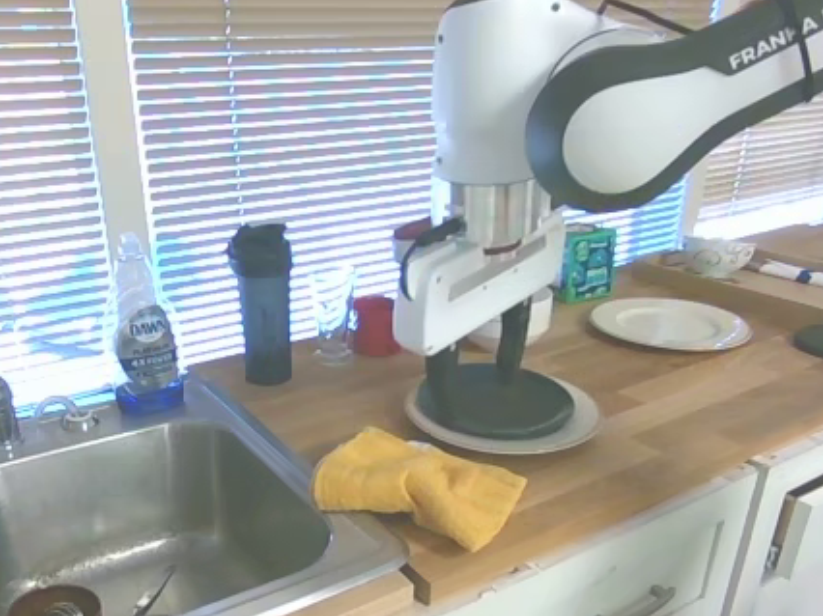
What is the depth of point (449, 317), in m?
0.620
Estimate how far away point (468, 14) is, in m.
0.530
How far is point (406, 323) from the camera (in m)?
0.614
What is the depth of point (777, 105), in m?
0.441
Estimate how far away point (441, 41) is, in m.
0.554
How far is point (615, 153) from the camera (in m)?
0.460
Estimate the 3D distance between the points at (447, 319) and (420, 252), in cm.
6.2
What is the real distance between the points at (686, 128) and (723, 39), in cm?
4.9
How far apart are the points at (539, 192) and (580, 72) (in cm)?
14.6
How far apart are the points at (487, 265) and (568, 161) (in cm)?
16.7
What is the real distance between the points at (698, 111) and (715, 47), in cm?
3.4
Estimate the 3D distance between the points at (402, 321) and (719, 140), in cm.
25.0
